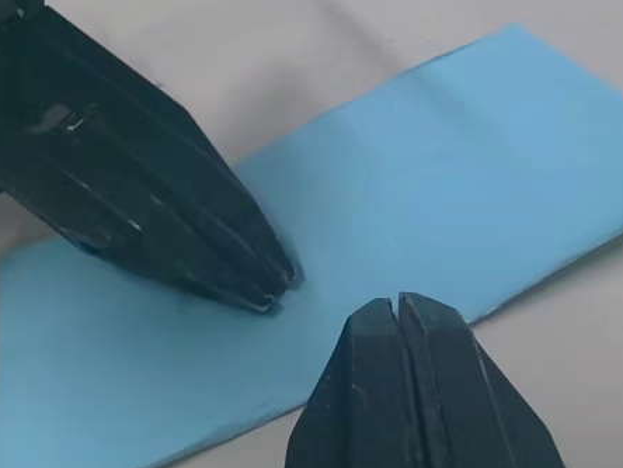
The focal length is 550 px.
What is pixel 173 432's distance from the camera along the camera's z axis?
98mm

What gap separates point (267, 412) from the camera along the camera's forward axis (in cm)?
9.6

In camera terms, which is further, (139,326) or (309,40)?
(309,40)

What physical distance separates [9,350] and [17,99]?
55 mm

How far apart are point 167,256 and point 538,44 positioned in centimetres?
10.4

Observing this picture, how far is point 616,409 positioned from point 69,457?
0.096 metres

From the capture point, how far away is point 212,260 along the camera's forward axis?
0.333ft

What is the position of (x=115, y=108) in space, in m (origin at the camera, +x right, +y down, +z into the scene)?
(-0.037, -0.024, 0.109)

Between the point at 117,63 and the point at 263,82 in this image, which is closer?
the point at 117,63

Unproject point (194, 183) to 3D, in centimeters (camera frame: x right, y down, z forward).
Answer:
(-2.2, -0.9, 10.5)

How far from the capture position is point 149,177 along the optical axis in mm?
103

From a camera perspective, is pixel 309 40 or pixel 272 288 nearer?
pixel 272 288

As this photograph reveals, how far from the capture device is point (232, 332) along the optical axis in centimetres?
10.7

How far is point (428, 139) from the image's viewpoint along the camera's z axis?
0.124 m

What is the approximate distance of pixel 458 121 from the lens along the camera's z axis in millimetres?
125

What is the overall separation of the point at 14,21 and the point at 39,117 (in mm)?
19

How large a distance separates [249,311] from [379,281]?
1.03 inches

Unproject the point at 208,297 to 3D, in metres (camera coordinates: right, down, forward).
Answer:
(-0.021, 0.013, 0.112)

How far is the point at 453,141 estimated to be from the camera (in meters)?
0.122

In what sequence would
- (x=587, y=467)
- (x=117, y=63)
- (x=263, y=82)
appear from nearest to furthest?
(x=587, y=467) < (x=117, y=63) < (x=263, y=82)

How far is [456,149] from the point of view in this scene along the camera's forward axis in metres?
0.120

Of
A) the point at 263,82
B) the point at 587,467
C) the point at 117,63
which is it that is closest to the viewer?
the point at 587,467
